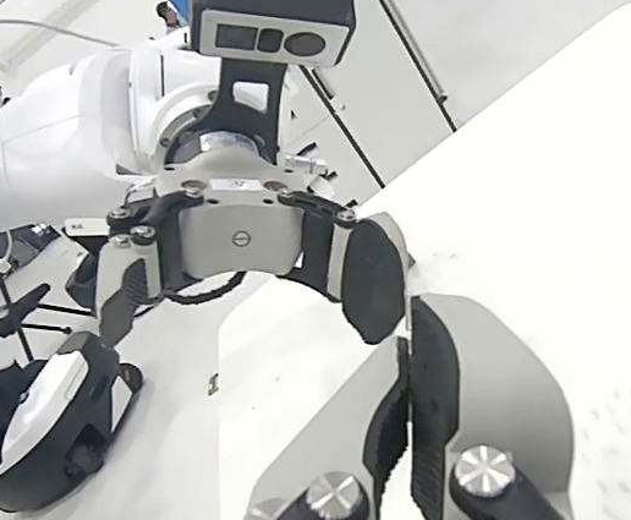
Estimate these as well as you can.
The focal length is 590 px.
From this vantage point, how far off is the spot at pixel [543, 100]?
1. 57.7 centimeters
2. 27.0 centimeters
1. 57.7 centimeters
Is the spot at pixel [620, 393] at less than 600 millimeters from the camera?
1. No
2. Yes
2. Yes
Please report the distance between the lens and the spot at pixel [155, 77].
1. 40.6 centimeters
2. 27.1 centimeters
1. 40.6 centimeters
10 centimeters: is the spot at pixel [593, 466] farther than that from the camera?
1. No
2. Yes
2. Yes
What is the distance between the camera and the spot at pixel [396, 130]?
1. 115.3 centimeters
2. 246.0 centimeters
2. 246.0 centimeters
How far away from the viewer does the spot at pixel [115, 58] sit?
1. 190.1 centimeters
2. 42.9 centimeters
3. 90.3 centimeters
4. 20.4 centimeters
2. 42.9 centimeters
